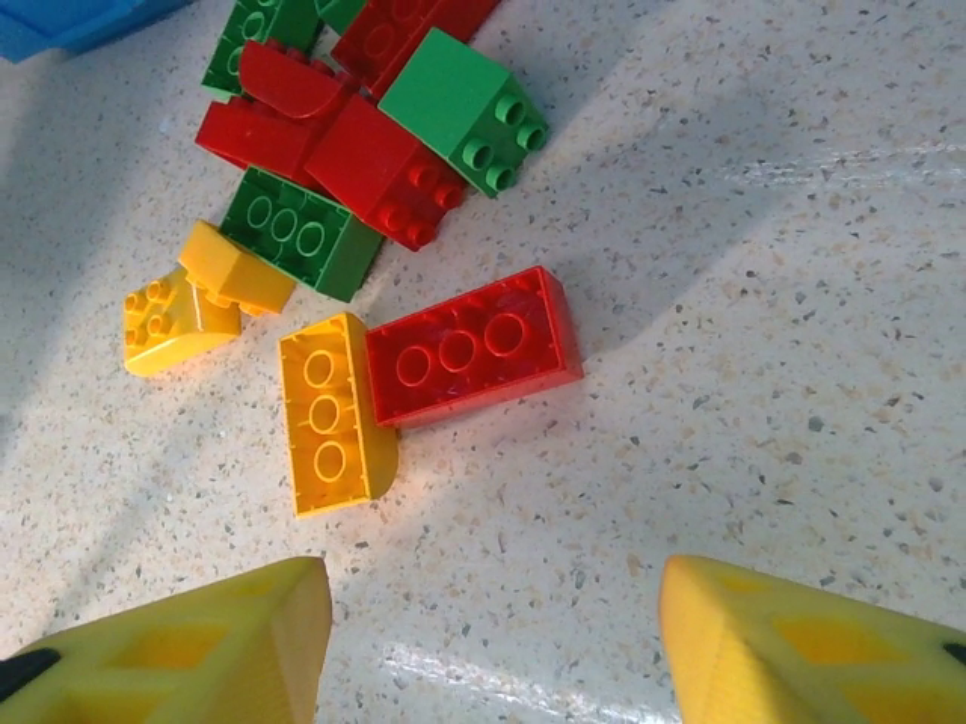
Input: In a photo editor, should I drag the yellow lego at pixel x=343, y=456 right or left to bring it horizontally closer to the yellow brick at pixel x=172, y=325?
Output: left
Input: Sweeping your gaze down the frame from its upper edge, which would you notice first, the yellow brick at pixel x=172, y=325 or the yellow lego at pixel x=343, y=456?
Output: the yellow brick
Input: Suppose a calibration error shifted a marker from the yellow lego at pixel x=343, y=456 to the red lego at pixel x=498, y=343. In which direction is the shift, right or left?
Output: right
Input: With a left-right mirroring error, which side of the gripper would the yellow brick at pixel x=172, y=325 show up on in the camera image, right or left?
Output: right
